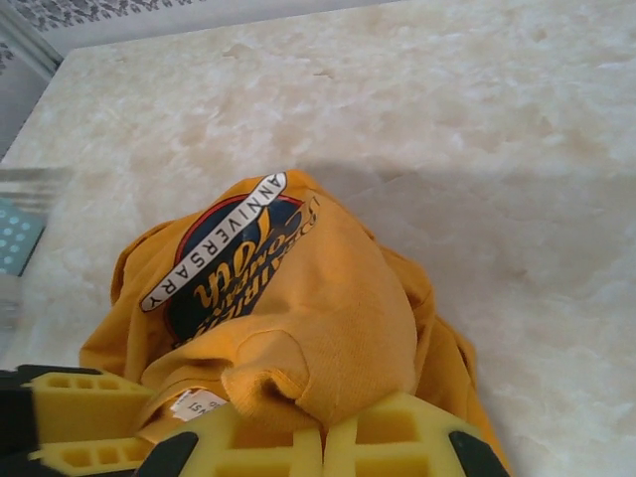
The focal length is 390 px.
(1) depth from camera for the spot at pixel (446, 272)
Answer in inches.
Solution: 12.5 inches.
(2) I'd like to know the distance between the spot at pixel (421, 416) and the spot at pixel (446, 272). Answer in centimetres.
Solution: 26.3 centimetres.
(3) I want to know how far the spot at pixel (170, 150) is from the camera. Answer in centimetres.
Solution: 48.5 centimetres.
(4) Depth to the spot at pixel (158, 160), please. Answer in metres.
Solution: 0.484 metres.
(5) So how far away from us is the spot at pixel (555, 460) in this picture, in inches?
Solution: 9.7 inches.
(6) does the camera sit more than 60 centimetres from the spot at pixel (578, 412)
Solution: No.
